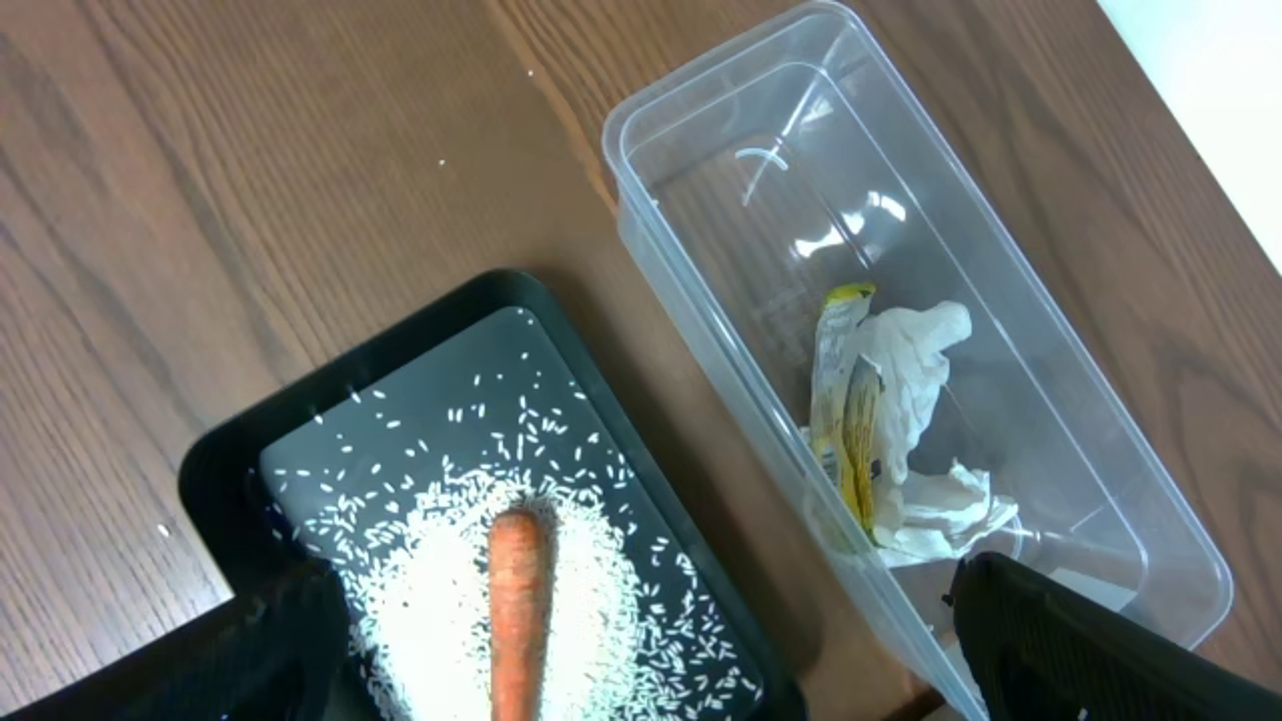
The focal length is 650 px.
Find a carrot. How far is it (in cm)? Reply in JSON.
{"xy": [517, 543], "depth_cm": 31.1}
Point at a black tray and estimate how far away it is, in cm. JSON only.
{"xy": [233, 499], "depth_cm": 31.6}
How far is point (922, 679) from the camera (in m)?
0.351
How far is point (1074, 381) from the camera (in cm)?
29.1
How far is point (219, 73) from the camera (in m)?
0.348
